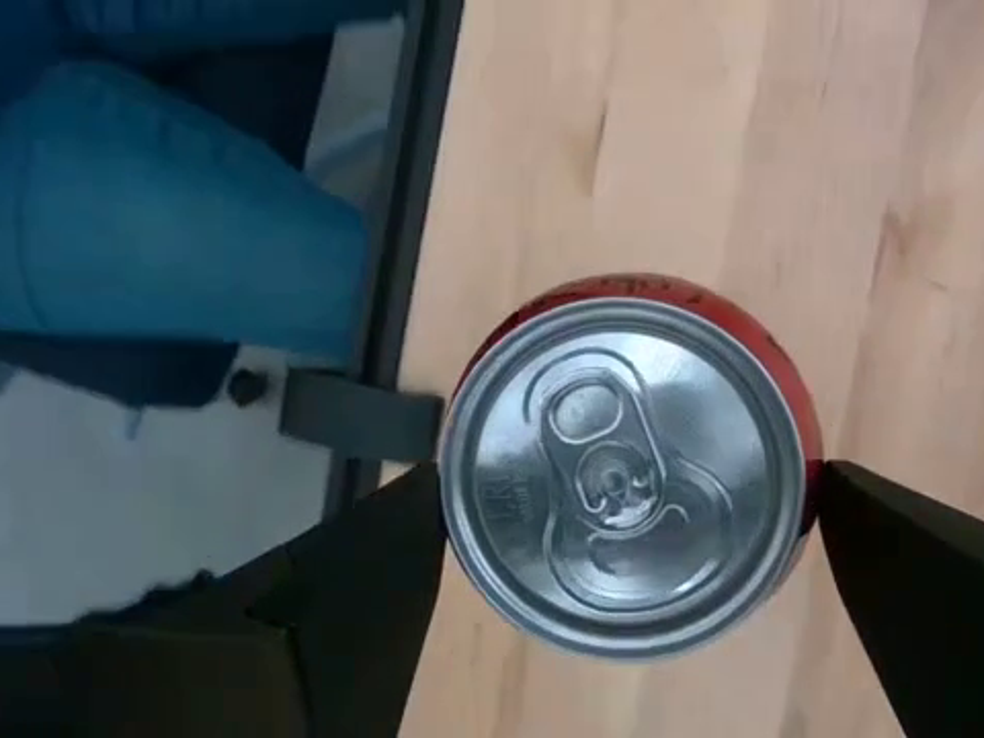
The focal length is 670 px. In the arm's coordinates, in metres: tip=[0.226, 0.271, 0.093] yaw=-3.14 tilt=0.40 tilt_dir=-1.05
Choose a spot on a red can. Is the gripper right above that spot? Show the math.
Red can: at (626, 476)
Where the gripper would land: (644, 484)
Error right in the image ~ -0.001 m
Error up in the image ~ 0.004 m
Image right, in the arm's axes = (cos(yaw), sin(yaw)) = (cos(-3.14), sin(-3.14)) = (-1.000, -0.002)
Image up, in the arm's axes = (-sin(yaw), cos(yaw)) = (0.002, -1.000)
Move = error right * image right + error up * image up = -0.001 * (-1.000, -0.002) + 0.004 * (0.002, -1.000) = (0.001, -0.004) m
Goal = tip + move = (0.226, 0.271) + (0.001, -0.004) = (0.227, 0.267) m
Length of the move = sqrt(0.001**2 + (-0.004)**2) = 0.004 m
Lined up (within 0.02 m)? 0.004 < 0.02, so yes
